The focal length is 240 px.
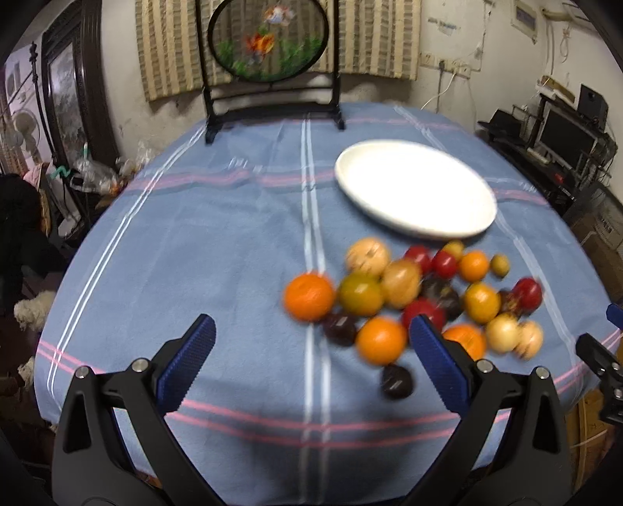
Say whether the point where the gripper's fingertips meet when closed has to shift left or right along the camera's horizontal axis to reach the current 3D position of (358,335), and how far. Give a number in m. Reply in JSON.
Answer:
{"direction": "right", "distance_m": 0.036}

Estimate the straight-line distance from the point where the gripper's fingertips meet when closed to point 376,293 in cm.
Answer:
8.2

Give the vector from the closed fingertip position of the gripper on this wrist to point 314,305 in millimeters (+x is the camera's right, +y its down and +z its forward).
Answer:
(3, 12, 57)

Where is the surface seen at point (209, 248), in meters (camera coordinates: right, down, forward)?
(-0.121, 0.001, 0.268)

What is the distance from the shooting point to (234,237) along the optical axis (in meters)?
0.279

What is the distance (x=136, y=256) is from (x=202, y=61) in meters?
0.507

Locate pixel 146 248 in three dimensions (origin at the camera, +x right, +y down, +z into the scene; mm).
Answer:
(-223, 2, 270)

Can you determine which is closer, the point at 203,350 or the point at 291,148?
the point at 203,350

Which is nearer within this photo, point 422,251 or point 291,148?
point 422,251

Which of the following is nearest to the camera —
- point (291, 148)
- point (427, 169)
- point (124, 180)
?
point (427, 169)

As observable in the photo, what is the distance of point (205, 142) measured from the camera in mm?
520

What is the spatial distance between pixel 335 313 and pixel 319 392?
0.065 m

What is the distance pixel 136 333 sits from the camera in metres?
0.187

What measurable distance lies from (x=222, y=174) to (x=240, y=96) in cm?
30.3

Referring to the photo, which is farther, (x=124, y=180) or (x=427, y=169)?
(x=124, y=180)

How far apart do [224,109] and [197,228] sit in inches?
44.49

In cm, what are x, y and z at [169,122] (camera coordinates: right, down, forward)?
(-83.0, -73.6, 108.2)

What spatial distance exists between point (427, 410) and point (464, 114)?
1.548 m

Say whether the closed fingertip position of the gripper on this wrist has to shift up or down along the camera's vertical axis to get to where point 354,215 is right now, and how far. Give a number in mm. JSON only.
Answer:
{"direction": "up", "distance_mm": 76}

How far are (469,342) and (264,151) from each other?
0.452 metres

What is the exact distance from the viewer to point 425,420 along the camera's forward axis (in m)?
0.130

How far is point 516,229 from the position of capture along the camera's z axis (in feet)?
0.919

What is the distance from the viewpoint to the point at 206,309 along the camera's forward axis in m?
0.210

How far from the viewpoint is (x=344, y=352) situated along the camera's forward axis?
0.595 ft

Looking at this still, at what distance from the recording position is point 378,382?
6.32 inches

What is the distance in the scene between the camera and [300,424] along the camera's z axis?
0.135m

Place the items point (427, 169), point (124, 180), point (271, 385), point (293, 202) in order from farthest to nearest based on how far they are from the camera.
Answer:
1. point (124, 180)
2. point (427, 169)
3. point (293, 202)
4. point (271, 385)
